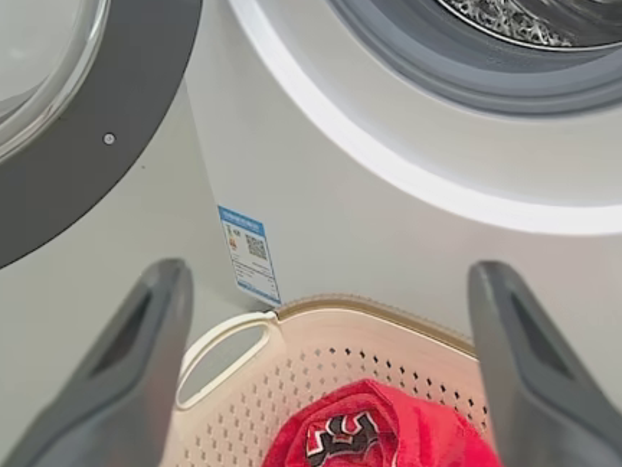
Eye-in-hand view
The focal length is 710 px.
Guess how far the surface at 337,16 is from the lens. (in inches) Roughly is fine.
21
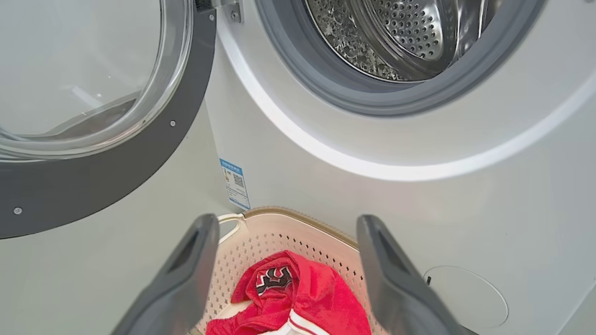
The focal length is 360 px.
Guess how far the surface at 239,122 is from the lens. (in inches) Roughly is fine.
24
